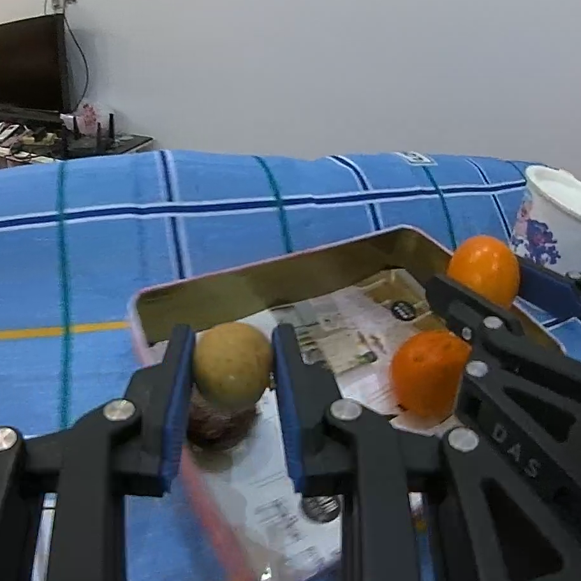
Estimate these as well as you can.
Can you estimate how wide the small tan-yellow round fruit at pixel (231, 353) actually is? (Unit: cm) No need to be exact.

2 cm.

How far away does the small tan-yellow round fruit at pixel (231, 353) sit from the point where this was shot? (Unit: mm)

103 mm.

